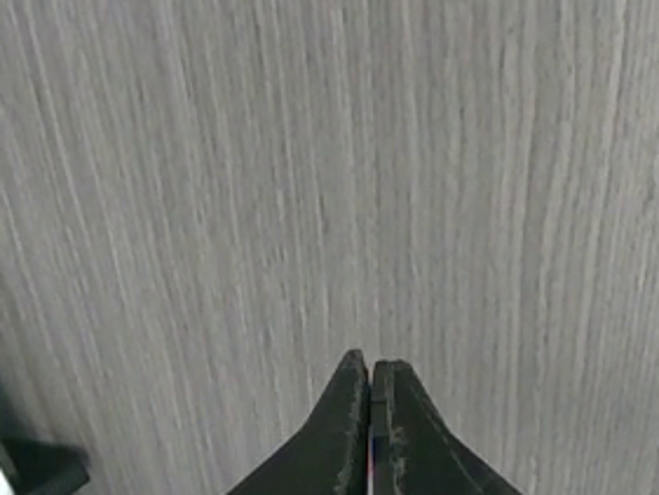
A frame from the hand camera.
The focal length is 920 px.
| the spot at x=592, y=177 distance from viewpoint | 23.0 centimeters |
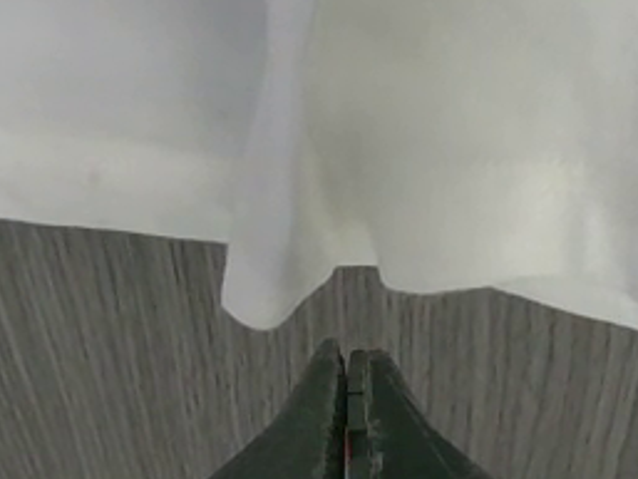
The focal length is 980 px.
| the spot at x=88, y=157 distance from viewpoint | 18.9 centimeters |
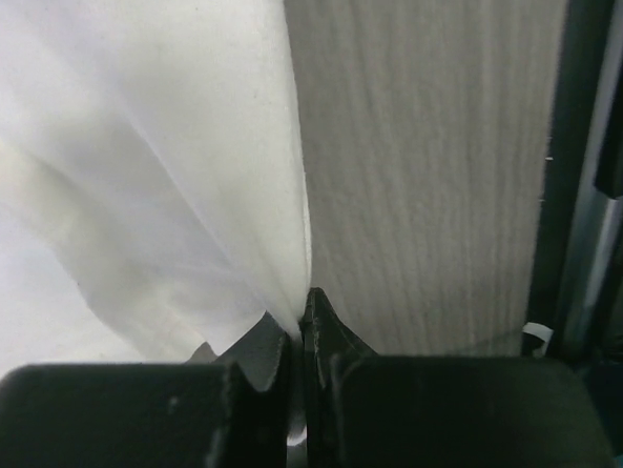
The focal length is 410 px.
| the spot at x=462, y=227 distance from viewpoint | 19.0 centimeters |
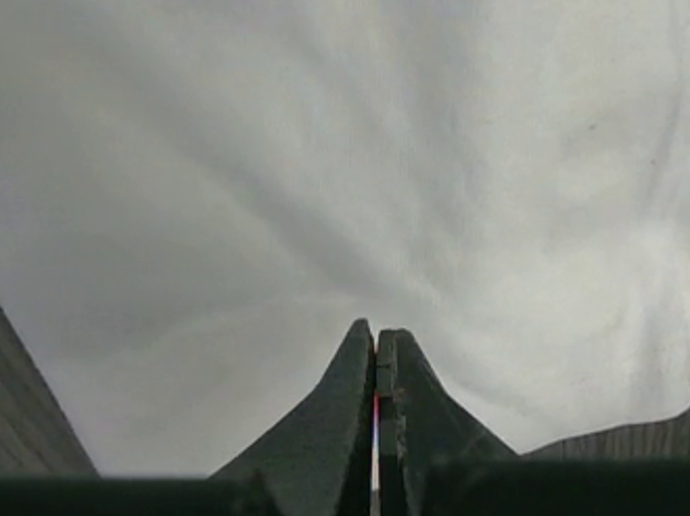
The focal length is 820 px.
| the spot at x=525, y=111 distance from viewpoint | 14.3 centimeters |
